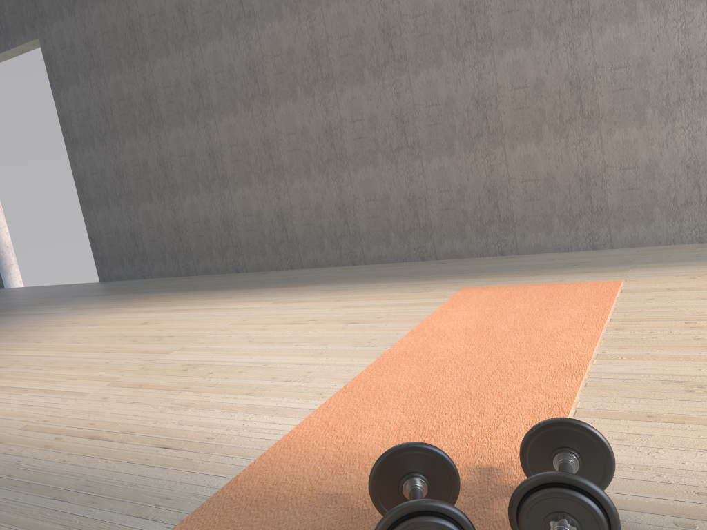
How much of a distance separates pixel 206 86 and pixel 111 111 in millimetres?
990

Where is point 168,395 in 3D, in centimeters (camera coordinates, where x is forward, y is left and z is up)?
(218, 66, -47)

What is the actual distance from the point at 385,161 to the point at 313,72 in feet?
2.41

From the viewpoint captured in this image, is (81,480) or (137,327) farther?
(137,327)

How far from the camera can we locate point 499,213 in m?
3.50

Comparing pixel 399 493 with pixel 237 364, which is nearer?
pixel 399 493

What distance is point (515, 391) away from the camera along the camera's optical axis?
1720mm

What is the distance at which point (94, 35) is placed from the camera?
4663 mm

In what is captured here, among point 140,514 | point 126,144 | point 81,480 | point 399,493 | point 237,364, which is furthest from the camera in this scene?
point 126,144

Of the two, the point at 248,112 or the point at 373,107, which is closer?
the point at 373,107

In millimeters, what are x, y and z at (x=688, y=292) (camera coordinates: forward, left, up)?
(2321, -1271, -106)

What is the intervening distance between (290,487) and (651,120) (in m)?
2.59

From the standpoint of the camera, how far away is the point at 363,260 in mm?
4003

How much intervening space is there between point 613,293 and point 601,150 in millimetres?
1019

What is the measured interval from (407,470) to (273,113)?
10.8 feet

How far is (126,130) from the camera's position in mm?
4747

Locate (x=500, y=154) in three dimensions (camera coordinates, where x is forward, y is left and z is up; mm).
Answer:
(3413, -818, 618)

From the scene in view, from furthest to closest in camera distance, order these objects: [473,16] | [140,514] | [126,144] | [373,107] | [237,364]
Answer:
[126,144], [373,107], [473,16], [237,364], [140,514]

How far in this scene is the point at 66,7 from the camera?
4.74 m

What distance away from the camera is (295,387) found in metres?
2.05

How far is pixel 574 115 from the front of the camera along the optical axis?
318 cm

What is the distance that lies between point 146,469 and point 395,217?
248 centimetres

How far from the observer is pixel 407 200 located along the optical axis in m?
3.75
